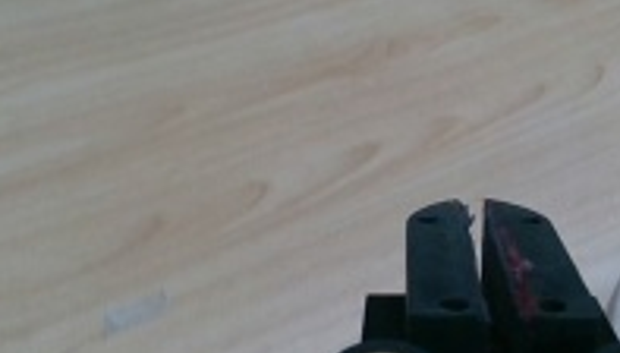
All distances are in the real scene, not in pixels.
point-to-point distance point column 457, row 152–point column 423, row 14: 10.3 centimeters
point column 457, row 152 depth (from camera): 28.2 centimeters
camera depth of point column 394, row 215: 26.2 centimeters
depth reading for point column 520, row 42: 32.9 centimeters
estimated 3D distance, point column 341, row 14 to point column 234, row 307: 18.0 centimeters
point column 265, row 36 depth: 35.3 centimeters
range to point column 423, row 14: 35.4 centimeters
